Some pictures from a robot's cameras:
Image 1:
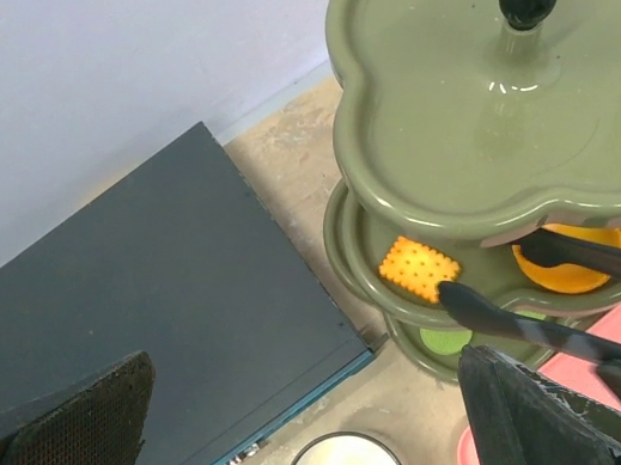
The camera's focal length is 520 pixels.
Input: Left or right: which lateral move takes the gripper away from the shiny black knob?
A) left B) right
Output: A
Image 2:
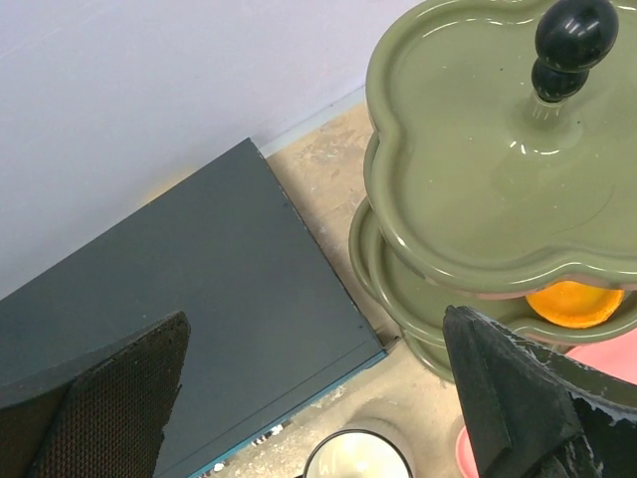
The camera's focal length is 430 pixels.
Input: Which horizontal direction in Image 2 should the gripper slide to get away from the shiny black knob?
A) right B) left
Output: B
